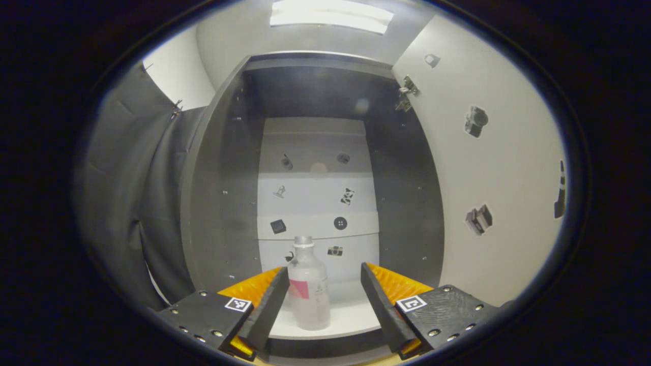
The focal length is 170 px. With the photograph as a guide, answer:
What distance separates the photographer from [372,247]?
471 millimetres

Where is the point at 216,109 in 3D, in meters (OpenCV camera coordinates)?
(-0.173, -0.138, 0.190)

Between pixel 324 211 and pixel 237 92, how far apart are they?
431 mm

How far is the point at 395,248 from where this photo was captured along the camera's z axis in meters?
0.39

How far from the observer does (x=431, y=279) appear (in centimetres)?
22.3

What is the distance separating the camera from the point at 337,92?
399mm

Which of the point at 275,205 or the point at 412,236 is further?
the point at 275,205

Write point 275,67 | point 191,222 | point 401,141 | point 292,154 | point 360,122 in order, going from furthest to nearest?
point 360,122 → point 292,154 → point 401,141 → point 275,67 → point 191,222

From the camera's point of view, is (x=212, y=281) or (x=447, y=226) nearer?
(x=212, y=281)

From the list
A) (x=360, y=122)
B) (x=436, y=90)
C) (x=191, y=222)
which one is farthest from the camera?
(x=360, y=122)

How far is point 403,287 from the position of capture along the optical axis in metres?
0.09

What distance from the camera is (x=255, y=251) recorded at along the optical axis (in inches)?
15.36

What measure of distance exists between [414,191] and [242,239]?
1.315 feet

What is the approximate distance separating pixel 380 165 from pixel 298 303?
46.0 cm

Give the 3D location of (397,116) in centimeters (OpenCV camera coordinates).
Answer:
(18.7, -20.1, 35.2)

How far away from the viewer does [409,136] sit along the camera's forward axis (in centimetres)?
31.8

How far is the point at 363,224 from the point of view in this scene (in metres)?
0.49

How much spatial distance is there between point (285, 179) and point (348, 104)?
346mm

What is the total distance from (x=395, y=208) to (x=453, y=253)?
0.22m

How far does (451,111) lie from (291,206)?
477 mm

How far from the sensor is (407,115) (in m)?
0.31

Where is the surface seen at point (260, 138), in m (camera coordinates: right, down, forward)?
(-0.220, -0.184, 0.500)
